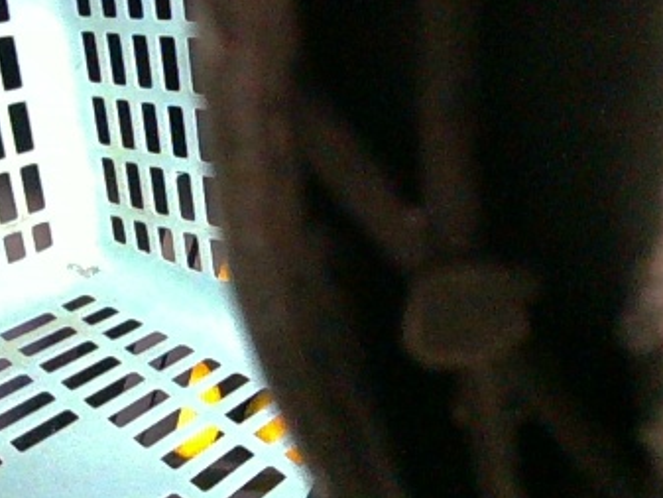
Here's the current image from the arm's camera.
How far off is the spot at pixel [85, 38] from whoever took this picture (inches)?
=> 11.7 in.
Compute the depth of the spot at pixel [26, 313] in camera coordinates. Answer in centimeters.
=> 32.0 cm.
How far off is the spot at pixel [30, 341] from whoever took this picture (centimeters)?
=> 30.6 cm.
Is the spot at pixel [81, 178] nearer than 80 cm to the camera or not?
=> Yes.
